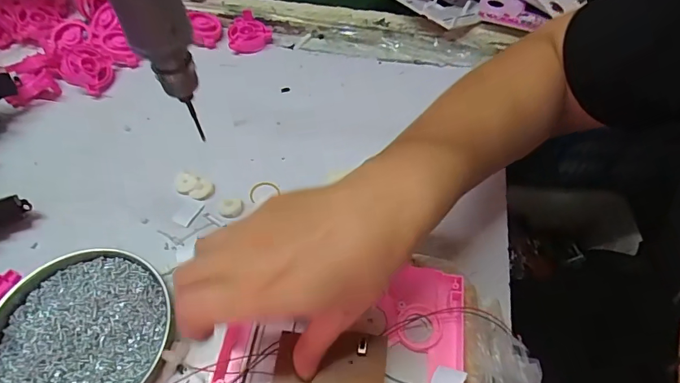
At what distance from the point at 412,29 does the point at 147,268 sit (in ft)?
1.354

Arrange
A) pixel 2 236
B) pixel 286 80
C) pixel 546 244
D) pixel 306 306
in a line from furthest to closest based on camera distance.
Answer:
pixel 546 244 > pixel 286 80 > pixel 2 236 > pixel 306 306

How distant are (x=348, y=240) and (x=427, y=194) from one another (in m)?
0.051

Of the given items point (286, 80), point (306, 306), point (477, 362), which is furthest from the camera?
point (286, 80)

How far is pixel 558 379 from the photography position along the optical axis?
0.389 m

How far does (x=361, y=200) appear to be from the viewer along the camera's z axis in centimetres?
22.4

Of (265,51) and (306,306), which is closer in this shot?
(306,306)

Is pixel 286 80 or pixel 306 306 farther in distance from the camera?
pixel 286 80

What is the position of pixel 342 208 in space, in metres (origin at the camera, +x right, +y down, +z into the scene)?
(0.001, 0.009, 0.221)

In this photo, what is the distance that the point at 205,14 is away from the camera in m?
0.555

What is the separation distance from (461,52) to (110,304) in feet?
1.496

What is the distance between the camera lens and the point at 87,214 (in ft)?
1.290

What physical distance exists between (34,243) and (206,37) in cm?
30.9

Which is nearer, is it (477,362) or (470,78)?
(477,362)

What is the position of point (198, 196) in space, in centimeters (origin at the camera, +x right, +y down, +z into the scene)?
(-13.7, 0.6, 40.3)

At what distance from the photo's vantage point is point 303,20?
0.554 metres

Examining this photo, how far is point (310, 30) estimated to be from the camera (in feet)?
1.804

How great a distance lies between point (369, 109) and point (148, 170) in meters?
0.251

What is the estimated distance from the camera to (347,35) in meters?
0.544

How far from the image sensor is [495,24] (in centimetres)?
52.4

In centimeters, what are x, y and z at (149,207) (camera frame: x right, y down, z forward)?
(-18.2, 1.5, 39.8)

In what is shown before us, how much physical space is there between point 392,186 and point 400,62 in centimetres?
33.3

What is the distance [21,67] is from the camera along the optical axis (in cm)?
48.6
